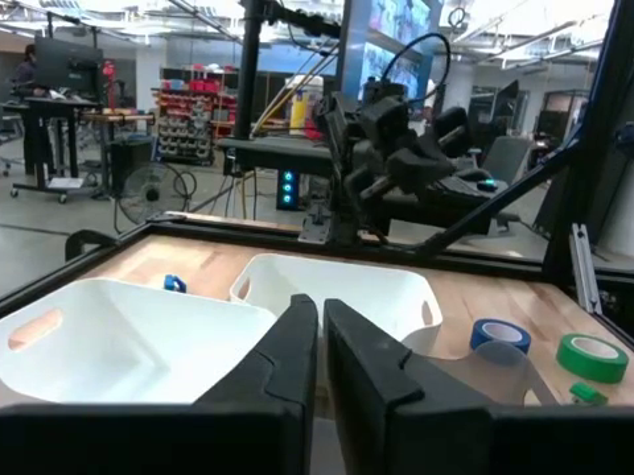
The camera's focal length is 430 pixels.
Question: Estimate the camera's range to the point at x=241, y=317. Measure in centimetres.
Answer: 36.8 centimetres

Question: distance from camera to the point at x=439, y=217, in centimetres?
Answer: 83.6 centimetres

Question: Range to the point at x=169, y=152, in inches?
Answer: 154.9 inches

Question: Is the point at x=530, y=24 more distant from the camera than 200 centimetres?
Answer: Yes

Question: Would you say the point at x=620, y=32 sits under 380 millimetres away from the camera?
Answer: No

